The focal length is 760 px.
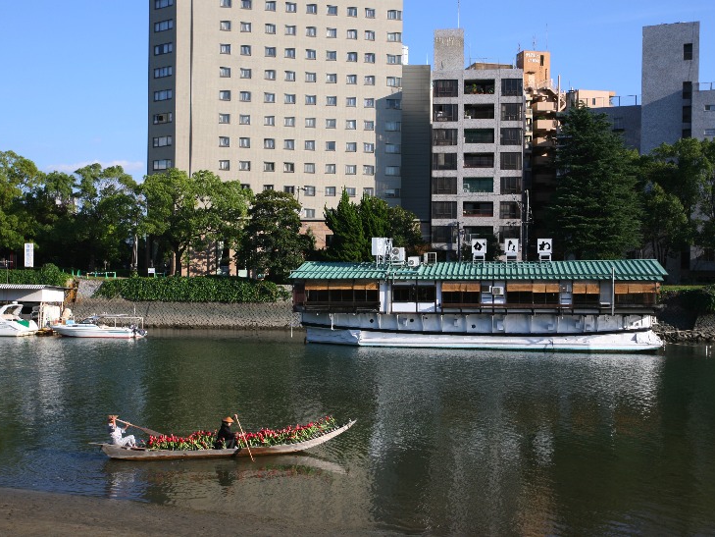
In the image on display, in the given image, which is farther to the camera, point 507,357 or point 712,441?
point 507,357

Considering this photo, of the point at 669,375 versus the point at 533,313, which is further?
the point at 533,313

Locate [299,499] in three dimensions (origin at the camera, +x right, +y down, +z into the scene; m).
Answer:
(-2.09, 8.34, 27.33)

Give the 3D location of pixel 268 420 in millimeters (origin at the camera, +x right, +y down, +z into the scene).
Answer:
(-4596, 7830, 38872)

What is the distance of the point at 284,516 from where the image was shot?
2556 centimetres

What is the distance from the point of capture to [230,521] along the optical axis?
24.8 meters

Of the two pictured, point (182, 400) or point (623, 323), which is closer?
point (182, 400)

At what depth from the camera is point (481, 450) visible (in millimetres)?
34399

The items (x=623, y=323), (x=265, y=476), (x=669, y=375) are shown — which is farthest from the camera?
(x=623, y=323)

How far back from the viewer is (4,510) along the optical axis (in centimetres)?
2503

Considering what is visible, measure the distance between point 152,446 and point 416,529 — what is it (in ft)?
41.4

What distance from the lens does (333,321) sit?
73161mm

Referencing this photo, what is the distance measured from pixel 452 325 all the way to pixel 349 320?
9841mm

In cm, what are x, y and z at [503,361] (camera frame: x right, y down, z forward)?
(1198, 765, 6222)

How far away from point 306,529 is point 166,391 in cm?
2493

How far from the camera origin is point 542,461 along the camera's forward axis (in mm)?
32747

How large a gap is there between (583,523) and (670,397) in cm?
2494

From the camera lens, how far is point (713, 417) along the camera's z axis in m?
41.8

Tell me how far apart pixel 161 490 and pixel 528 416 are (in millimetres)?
21380

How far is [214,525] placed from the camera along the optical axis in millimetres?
24355

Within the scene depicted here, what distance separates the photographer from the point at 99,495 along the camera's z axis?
27331 millimetres

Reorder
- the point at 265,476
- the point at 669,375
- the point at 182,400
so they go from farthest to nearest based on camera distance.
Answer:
the point at 669,375 > the point at 182,400 > the point at 265,476

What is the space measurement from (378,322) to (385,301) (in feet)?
6.92
